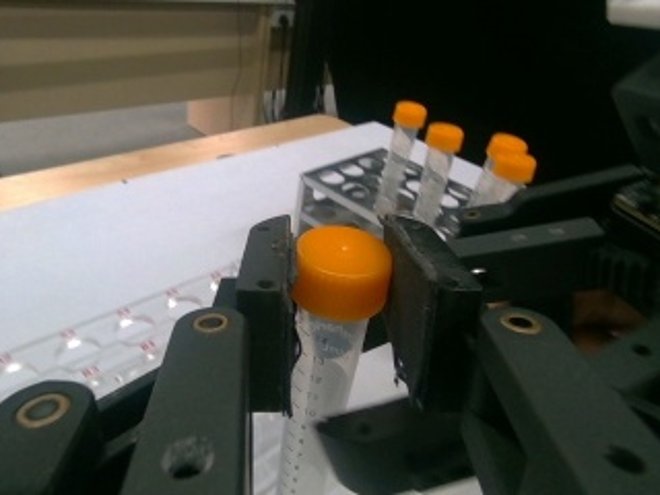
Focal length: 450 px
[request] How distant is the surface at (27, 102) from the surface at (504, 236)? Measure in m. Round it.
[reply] I'd say 1.58 meters.
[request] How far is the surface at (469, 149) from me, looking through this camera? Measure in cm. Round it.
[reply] Somewhere near 122 centimeters.
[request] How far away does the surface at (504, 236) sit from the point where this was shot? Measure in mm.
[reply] I'd estimate 143 millimeters.
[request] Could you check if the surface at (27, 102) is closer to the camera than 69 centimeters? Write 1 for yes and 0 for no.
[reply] 0
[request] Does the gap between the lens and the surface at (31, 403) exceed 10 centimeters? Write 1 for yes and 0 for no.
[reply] 0
